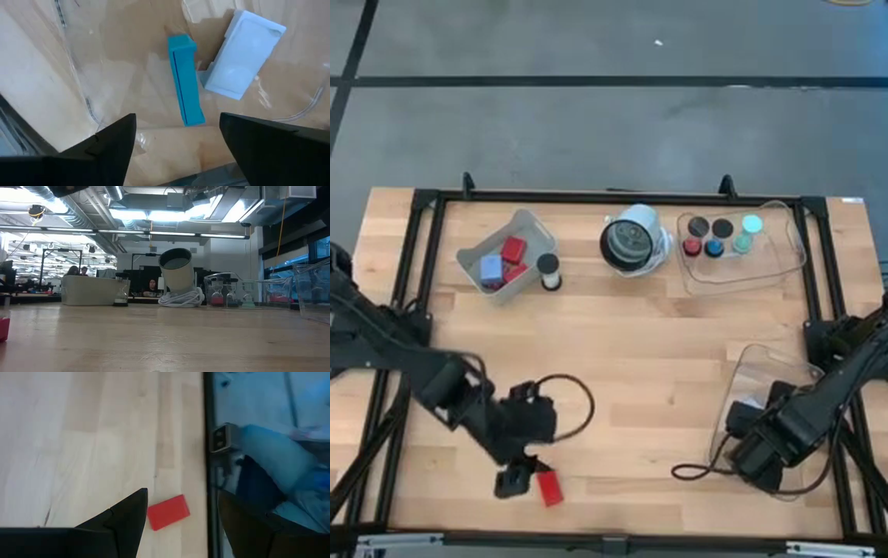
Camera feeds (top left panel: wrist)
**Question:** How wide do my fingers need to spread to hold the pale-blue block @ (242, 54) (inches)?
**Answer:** 1.3 in

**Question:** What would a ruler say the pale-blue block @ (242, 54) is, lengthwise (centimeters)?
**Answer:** 6.2 cm

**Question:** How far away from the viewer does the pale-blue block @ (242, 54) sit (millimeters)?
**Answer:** 123 mm

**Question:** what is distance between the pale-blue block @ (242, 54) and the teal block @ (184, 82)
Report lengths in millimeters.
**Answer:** 51 mm

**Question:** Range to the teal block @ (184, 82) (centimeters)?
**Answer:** 11.1 cm

